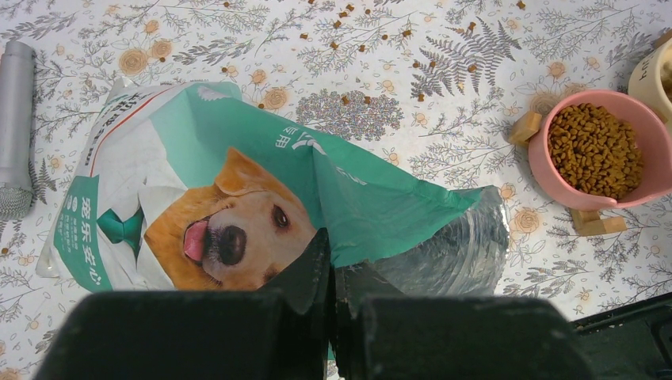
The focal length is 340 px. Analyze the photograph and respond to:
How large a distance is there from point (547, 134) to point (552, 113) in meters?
0.024

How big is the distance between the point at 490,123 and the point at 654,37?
0.239 meters

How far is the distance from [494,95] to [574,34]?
0.137 metres

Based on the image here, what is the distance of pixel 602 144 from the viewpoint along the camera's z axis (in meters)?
0.340

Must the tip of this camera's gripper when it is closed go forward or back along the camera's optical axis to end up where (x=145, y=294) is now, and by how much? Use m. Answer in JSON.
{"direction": "back", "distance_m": 0.115}

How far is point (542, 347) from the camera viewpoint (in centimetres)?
3.1

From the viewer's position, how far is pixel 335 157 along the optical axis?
0.577ft

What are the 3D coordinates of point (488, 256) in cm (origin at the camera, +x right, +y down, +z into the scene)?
(9.2, 3.8, 20.6)

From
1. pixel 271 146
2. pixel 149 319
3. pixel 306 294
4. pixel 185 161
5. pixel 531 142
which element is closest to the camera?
pixel 149 319

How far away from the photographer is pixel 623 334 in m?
0.355

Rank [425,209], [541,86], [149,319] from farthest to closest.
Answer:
[541,86], [425,209], [149,319]

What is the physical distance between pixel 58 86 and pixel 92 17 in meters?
0.110

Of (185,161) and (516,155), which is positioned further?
(516,155)

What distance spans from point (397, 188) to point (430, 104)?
0.938 ft

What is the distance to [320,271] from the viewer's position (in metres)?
0.095

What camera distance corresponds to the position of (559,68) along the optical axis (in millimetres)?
421

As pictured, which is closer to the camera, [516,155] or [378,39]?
[516,155]

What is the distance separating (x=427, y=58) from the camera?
1.419 ft

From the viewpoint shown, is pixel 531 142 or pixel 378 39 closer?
pixel 531 142

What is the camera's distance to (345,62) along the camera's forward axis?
1.432ft

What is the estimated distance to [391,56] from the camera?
17.15 inches

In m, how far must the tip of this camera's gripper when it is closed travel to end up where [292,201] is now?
0.036

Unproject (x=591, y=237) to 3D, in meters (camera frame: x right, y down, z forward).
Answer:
(0.285, 0.049, 0.378)

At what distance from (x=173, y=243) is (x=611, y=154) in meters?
0.400

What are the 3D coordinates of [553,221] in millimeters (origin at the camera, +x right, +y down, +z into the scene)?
(245, 31, 384)

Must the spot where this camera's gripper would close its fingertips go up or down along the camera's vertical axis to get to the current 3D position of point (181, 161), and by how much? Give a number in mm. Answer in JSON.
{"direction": "up", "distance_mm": 39}

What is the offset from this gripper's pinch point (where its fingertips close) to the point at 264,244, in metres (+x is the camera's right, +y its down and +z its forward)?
(-0.037, 0.008, 0.033)
